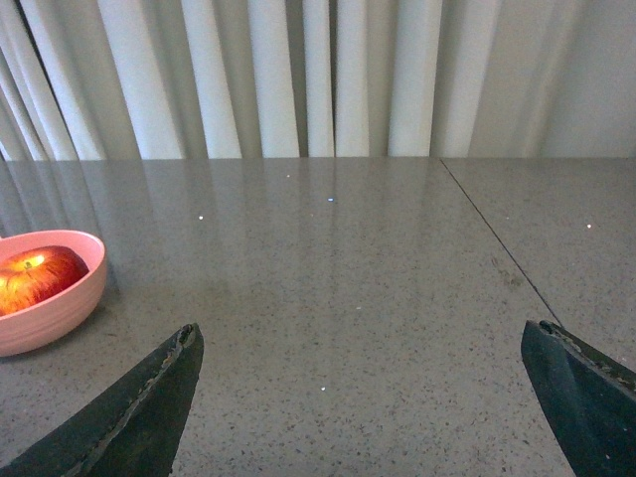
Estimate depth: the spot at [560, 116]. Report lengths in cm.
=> 72.3 cm
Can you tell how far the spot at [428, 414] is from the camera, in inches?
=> 10.5 in
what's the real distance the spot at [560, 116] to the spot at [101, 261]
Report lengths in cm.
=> 78.3 cm
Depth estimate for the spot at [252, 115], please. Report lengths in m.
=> 0.737 m
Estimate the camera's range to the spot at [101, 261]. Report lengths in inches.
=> 13.2 in
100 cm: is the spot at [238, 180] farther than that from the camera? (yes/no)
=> no
